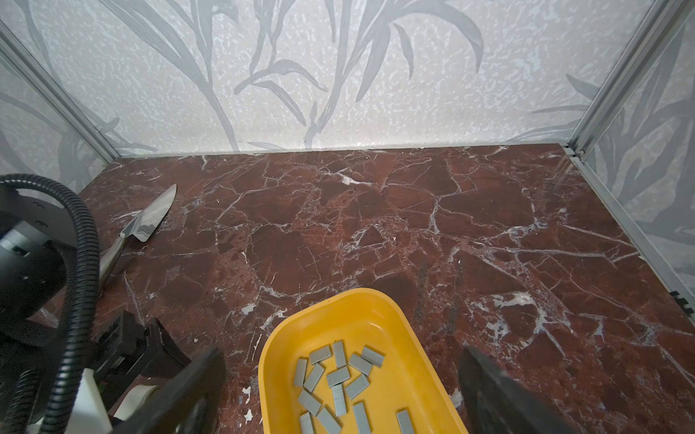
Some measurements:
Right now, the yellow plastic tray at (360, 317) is 24.2 centimeters from the gripper tips.
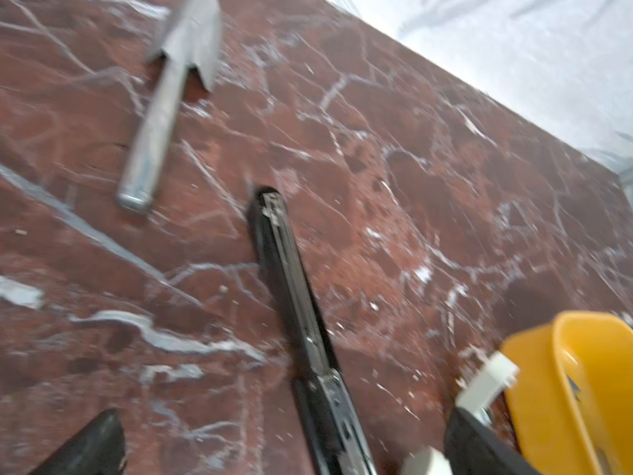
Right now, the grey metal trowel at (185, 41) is 30.6 centimeters from the gripper tips.
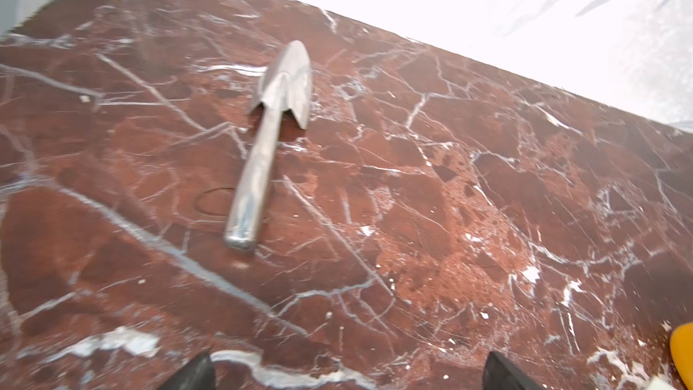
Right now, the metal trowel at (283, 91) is 25.9 centimeters from the gripper tips.
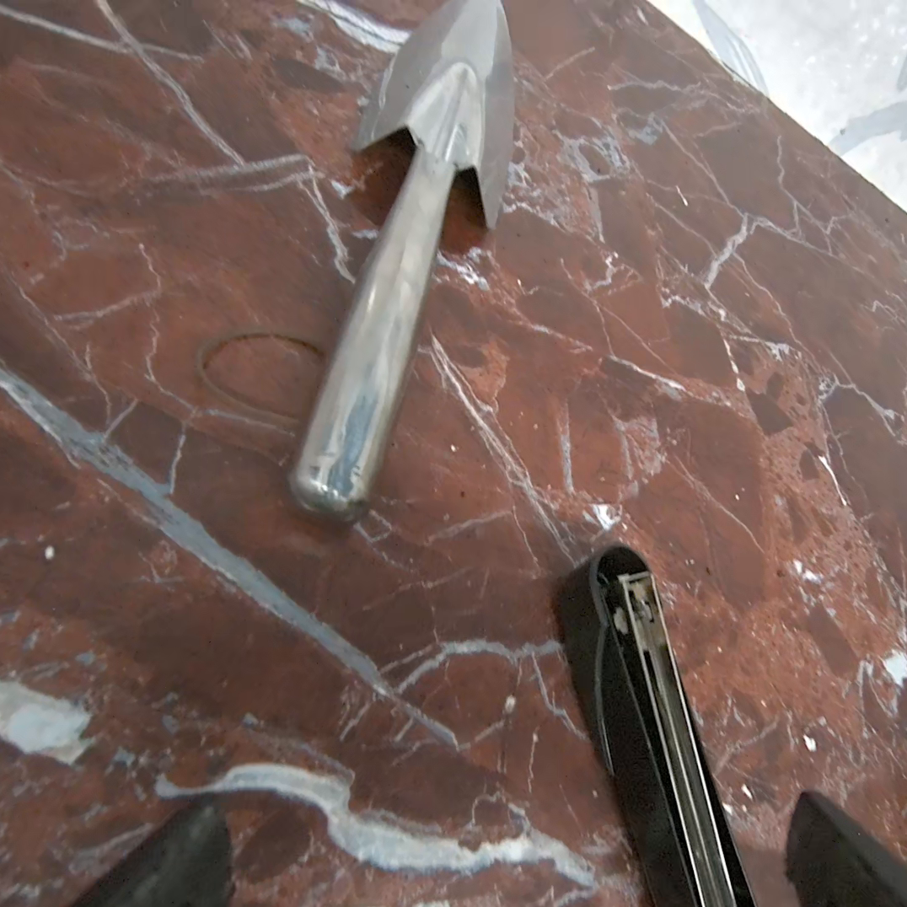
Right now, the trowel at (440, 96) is 24.0 centimeters from the gripper tips.
